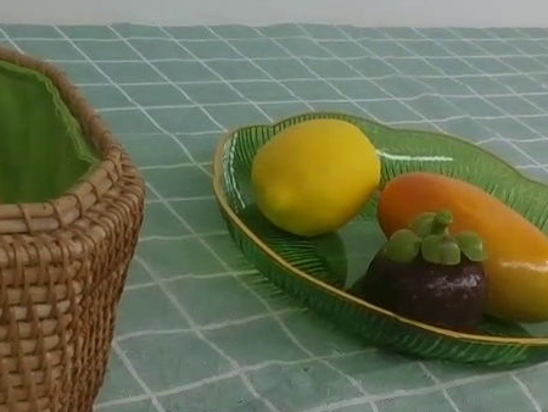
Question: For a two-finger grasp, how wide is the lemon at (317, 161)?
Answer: 0.073 m.

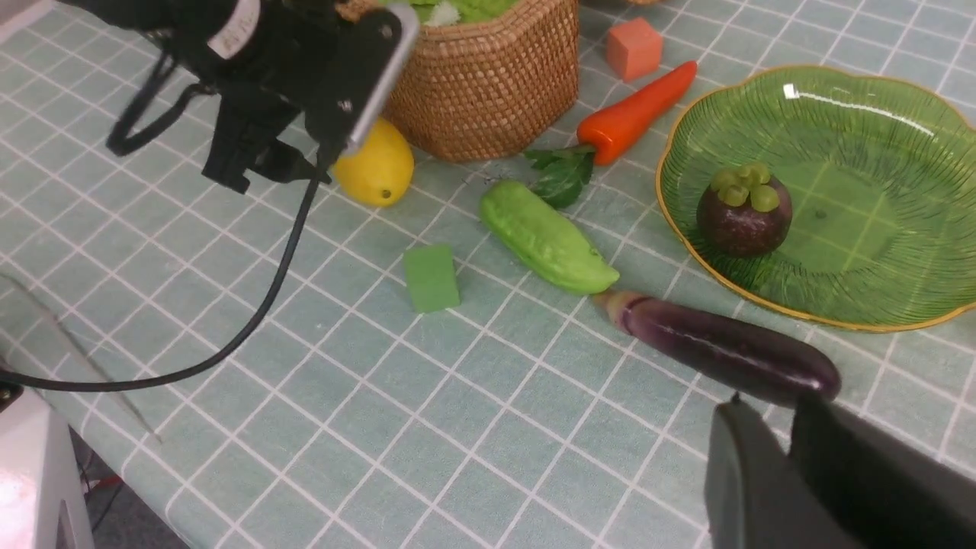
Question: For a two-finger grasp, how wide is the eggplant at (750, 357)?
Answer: 0.039 m.

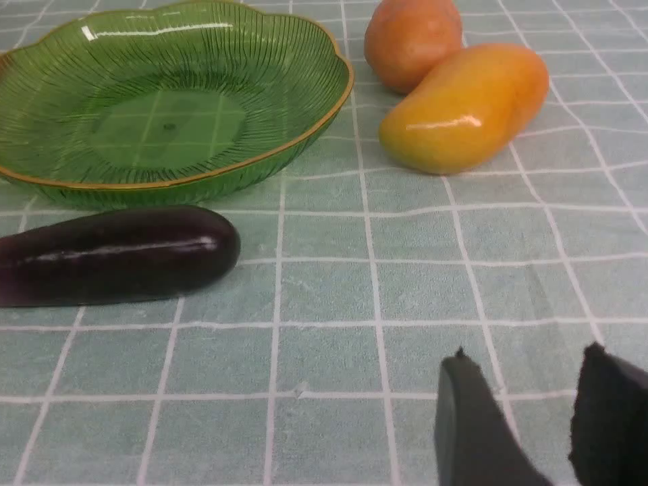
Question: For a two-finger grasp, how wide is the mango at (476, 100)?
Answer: 0.064 m.

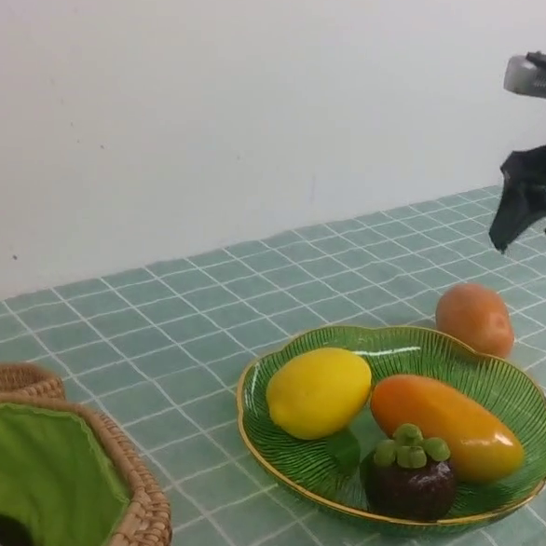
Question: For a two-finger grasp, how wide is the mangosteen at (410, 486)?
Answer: 0.059 m.

